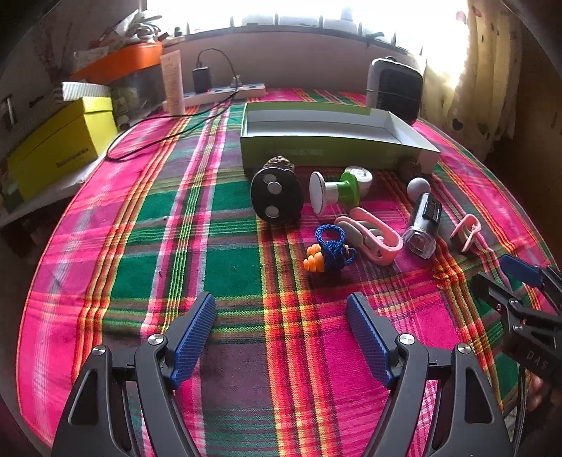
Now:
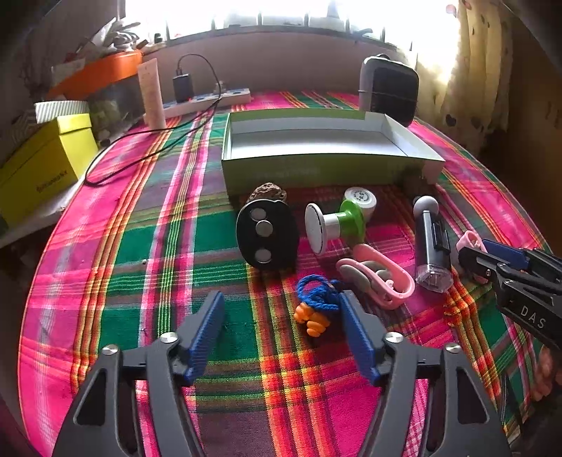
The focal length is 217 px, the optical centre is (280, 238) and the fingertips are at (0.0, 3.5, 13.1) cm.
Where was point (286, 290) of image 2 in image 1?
[289, 241]
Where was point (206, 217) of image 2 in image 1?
[223, 185]
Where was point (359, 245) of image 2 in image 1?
[355, 208]
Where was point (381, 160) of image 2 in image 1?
[380, 147]
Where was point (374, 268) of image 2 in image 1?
[368, 226]
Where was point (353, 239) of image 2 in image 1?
[349, 206]
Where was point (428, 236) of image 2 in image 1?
[420, 210]
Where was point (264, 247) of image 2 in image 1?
[273, 205]
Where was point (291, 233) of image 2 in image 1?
[297, 195]
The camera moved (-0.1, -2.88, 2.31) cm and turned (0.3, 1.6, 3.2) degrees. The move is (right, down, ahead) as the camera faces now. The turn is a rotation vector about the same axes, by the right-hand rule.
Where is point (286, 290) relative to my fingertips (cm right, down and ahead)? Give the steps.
Match in image 1: (289, 241)
Lens distortion: small
Corrected for the turn = (289, 241) rotated by (-0.3, -1.6, -3.2) degrees = (283, 242)
Disparity in y = 242 − 290 = -48 px
Pixels from centre = 242 − 238 = 4 px
Depth = (focal length × move down − pixels from centre × move ahead) ÷ disparity = (217 × (-2.88) − 4 × 2.31) ÷ (-48) = (-624.96 − 9.24) ÷ (-48) = -634.2 ÷ (-48) = 13.2 cm
Right of the camera = (x − centre x) × depth ÷ focal length = (286 − 280) × 13.2 ÷ 217 = 0.4 cm
Down from the camera = (y − centre y) × depth ÷ focal length = (290 − 238) × 13.2 ÷ 217 = 3.2 cm
From the fingertips = (right, down, depth) − fingertips = (0.4, 3.2, 13.2) − (0.0, 3.5, 13.1) = (0.4, -0.3, 0.1) cm
Would the fingertips close on that exact spot? yes
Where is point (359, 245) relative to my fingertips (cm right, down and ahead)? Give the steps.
Match in image 1: (355, 208)
Lens distortion: small
Corrected for the turn = (355, 208) rotated by (-0.3, -1.6, -3.2) degrees = (346, 205)
Disparity in y = 205 − 245 = -40 px
Pixels from centre = 205 − 238 = -33 px
Depth = (focal length × move down − pixels from centre × move ahead) ÷ disparity = (217 × (-2.88) − (-33) × 2.31) ÷ (-40) = (-624.96 − (-76.23)) ÷ (-40) = -548.73 ÷ (-40) = 13.7 cm
Right of the camera ≈ 5.2 cm
Down from the camera ≈ 0.4 cm
From the fingertips = (right, down, depth) − fingertips = (5.2, 0.4, 13.7) − (0.0, 3.5, 13.1) = (5.2, -3.1, 0.6) cm
Would the fingertips close on that exact spot? no
